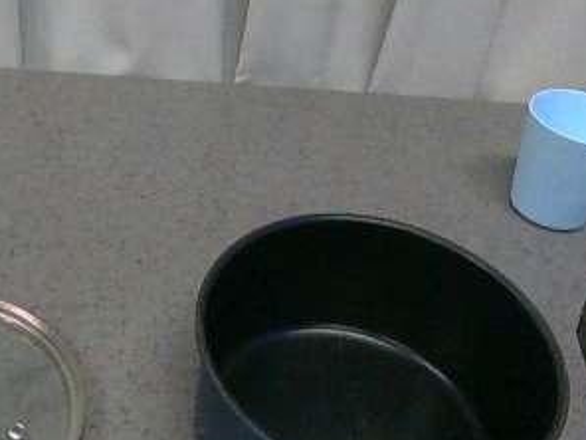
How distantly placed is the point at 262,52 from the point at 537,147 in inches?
9.85

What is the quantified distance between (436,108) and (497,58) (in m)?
0.072

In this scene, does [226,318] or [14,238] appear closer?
[226,318]

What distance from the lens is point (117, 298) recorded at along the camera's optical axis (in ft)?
1.588

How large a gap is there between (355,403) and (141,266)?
162mm

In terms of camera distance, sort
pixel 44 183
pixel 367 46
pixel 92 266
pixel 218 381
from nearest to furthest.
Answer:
pixel 218 381 → pixel 92 266 → pixel 44 183 → pixel 367 46

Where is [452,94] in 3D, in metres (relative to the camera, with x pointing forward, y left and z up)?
(0.757, -0.145, 0.118)

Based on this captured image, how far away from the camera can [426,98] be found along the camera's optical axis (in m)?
0.754

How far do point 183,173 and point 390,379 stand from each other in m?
0.233

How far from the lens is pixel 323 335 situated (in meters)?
0.476

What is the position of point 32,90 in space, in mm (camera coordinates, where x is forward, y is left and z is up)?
(667, 229, 114)

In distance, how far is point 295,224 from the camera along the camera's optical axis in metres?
0.431

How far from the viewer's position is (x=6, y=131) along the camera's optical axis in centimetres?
61.0

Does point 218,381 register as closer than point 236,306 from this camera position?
Yes

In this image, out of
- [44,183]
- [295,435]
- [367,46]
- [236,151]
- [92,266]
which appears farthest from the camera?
[367,46]

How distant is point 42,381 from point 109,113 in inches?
11.49

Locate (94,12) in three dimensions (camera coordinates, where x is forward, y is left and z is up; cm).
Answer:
(67.3, 17.6, 18.3)

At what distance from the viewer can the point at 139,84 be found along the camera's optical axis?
27.64 inches

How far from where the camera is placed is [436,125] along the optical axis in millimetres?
717

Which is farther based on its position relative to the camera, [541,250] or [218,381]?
[541,250]

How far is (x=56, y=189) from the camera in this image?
0.562 m

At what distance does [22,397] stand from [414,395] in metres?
0.212

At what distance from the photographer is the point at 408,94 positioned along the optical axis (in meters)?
0.754
